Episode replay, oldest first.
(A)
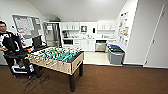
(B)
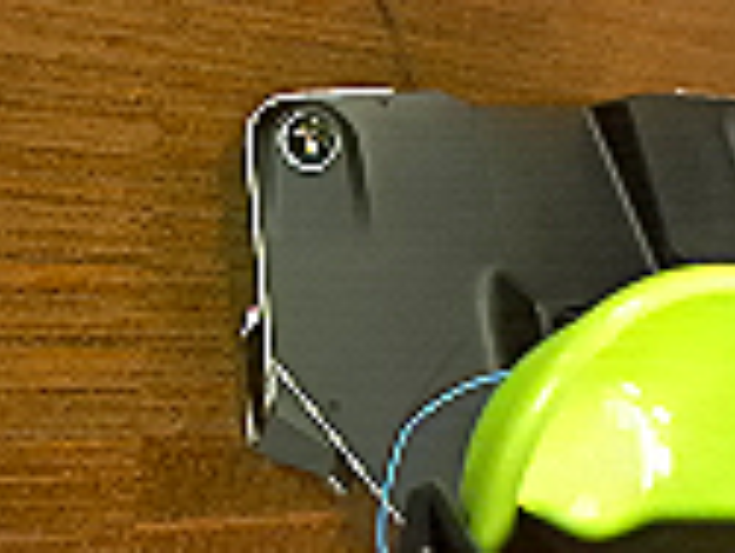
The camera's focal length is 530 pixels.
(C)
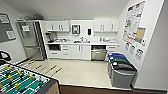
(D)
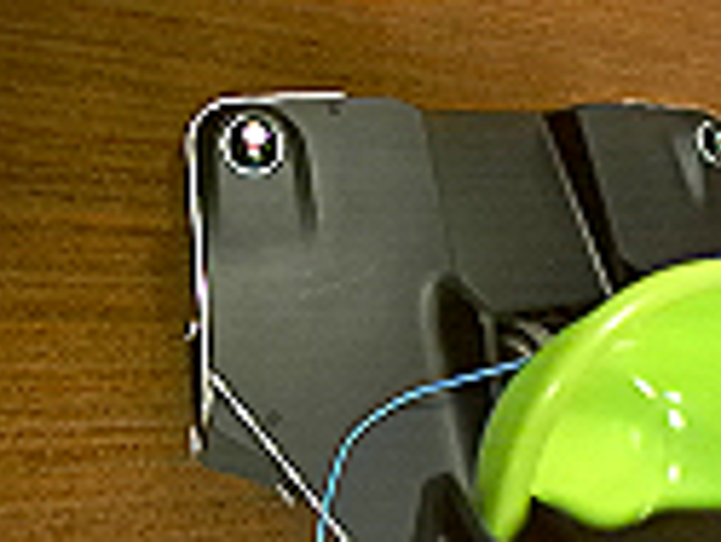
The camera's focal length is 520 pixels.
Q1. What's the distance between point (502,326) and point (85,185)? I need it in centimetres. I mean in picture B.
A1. The distance from point (502,326) to point (85,185) is 58.4 centimeters.

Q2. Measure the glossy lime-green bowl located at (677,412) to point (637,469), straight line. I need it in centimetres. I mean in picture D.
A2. Point (637,469) lies at a distance from the glossy lime-green bowl located at (677,412) of about 2.0 centimeters.

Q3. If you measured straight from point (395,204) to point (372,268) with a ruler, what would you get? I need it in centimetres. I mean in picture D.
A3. The direct distance between point (395,204) and point (372,268) works out to 6.8 centimeters.

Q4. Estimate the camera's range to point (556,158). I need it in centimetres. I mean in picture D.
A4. The depth of point (556,158) is 61.2 centimeters.

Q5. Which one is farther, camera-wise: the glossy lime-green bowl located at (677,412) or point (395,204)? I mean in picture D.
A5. Of the glossy lime-green bowl located at (677,412) and point (395,204), the one sitting further away is point (395,204).

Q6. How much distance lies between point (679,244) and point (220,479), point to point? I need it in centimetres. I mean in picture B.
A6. A straight line from point (679,244) to point (220,479) would be 62.0 centimeters long.

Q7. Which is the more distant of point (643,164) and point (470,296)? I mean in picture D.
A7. Depth comparison of point (643,164) and point (470,296): the farther is point (643,164).

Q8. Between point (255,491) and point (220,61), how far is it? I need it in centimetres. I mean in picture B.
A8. Point (255,491) lies at a distance from point (220,61) of about 61.5 centimeters.

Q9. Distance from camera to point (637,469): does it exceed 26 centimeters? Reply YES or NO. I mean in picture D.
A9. NO.

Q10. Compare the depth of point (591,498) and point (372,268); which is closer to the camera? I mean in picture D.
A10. Point (591,498) and point (372,268) differ in depth, and the closer of them is point (591,498).

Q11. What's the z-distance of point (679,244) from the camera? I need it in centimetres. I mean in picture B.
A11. Relative to the camera, point (679,244) sits at a depth of 56.4 centimeters.

